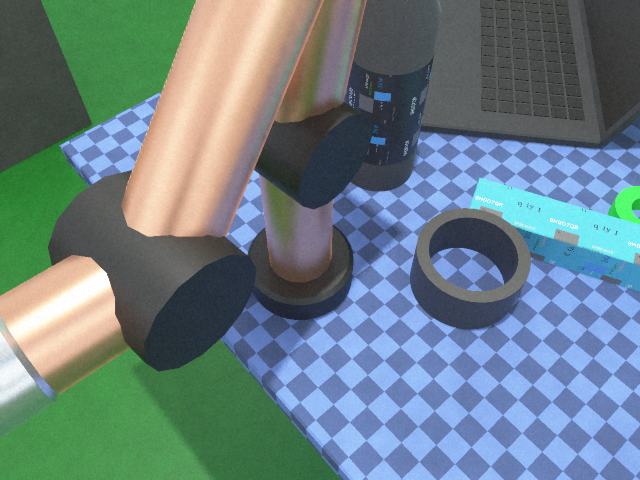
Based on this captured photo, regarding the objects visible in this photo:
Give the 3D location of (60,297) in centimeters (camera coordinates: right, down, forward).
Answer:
(-11.8, 2.6, 27.9)

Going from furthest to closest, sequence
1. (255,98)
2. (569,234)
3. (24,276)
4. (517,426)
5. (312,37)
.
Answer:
(24,276), (569,234), (517,426), (312,37), (255,98)

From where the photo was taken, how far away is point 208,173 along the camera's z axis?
285 mm

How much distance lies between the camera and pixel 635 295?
557 millimetres

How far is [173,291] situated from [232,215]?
0.056 meters

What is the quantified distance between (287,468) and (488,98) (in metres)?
0.861

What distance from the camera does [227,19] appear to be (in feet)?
0.886

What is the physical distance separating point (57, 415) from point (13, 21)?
2.991 ft

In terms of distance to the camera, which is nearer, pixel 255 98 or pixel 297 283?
pixel 255 98

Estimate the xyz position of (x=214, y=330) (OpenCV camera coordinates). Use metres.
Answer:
(-0.056, 0.048, 0.324)

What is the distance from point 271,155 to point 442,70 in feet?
1.310

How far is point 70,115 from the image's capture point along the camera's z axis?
5.622 ft

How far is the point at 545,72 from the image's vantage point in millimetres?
714

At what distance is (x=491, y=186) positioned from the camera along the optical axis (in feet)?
1.909

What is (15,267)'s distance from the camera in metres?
1.504

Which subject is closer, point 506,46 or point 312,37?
point 312,37

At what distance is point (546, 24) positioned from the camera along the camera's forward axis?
2.507 feet
